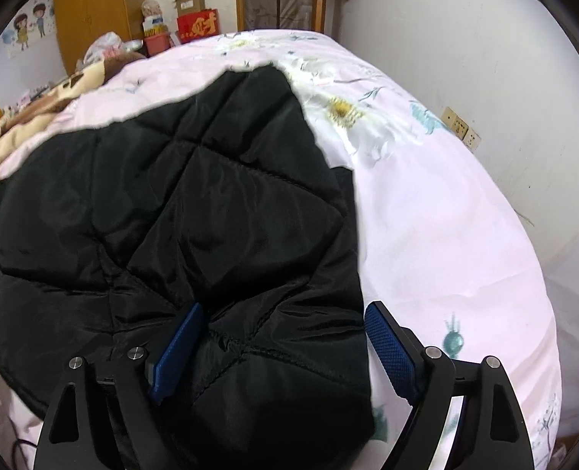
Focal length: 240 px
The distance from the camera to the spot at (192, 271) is 4.7 in.
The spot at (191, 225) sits 4.8 in from the camera.
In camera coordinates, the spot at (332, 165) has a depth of 8.5 in.
